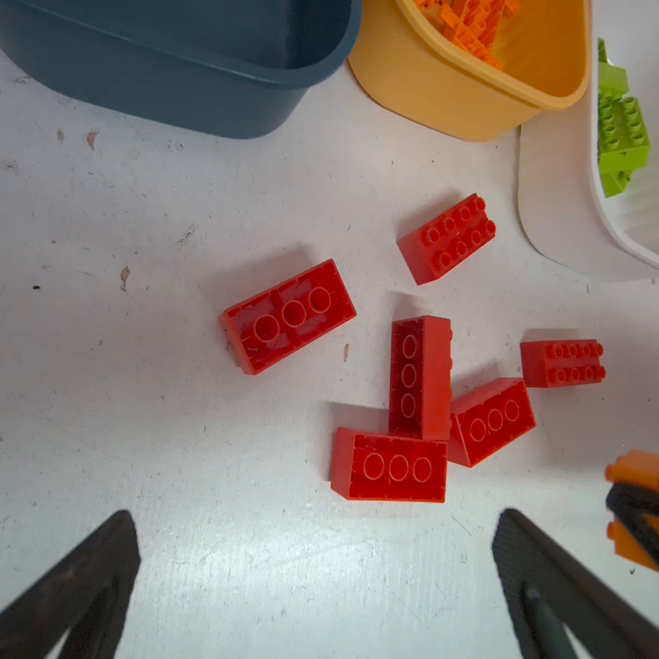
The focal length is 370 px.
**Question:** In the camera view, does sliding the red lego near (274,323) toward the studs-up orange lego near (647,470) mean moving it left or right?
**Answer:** right

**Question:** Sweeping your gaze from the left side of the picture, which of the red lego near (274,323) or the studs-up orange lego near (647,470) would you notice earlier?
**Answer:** the red lego

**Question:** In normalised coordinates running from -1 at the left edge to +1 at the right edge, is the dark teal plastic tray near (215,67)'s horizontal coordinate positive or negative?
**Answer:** negative

